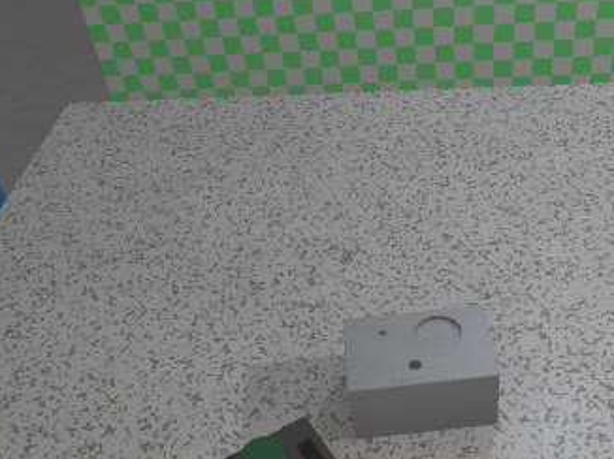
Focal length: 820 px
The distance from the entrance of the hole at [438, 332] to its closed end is 0.3 centimeters.
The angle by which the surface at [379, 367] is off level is 0 deg.
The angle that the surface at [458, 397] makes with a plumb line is 0 deg.
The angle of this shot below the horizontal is 39 deg.
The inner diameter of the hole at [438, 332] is 3.0 centimeters.
